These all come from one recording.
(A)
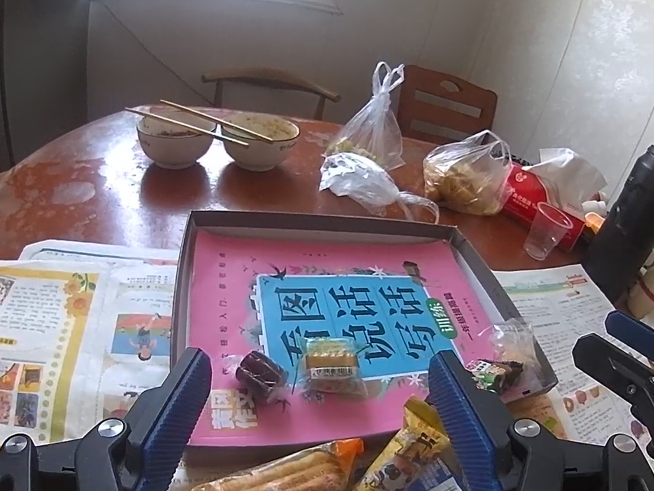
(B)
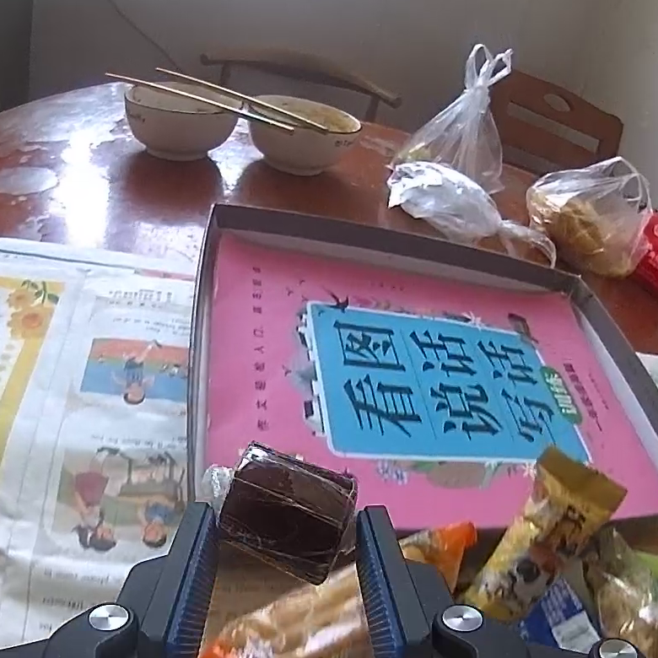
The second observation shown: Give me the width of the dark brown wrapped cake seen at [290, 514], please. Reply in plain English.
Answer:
The dark brown wrapped cake seen at [290, 514] measures 0.030m across.
